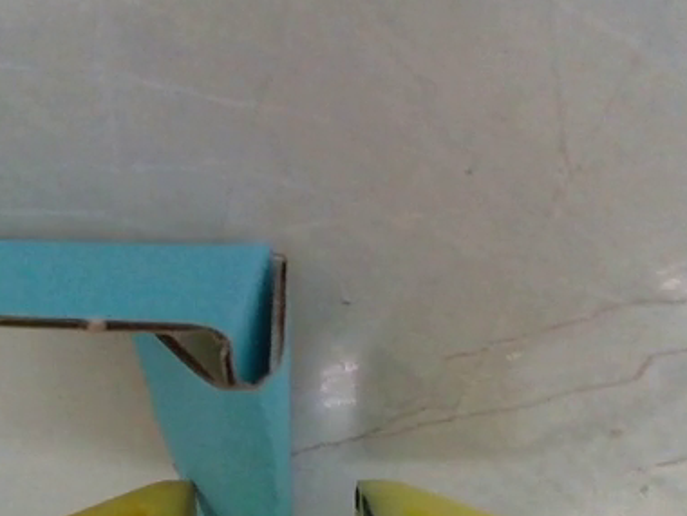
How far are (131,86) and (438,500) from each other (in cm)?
6.1

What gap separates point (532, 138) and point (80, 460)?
3.10 inches

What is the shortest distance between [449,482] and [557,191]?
0.045 metres

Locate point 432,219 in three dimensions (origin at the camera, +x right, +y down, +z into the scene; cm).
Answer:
(1.1, -0.5, 8.9)

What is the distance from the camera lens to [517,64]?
0.266ft

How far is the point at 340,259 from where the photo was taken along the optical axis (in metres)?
0.091

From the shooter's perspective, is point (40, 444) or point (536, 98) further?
point (40, 444)

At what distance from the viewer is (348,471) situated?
0.104 m

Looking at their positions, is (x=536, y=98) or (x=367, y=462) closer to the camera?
(x=536, y=98)

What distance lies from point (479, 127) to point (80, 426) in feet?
0.230

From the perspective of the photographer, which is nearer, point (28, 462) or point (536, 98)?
point (536, 98)

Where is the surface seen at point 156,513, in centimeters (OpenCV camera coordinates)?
(-2.1, 2.9, 7.9)

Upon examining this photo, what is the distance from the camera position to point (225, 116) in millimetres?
84

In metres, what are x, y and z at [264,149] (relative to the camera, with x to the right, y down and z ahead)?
(-0.010, -0.013, 0.085)

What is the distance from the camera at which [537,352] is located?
0.096 metres

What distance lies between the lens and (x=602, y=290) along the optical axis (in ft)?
0.303

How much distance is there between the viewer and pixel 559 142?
85mm

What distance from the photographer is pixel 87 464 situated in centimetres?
10.5

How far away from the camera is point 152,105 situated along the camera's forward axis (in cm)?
8.3
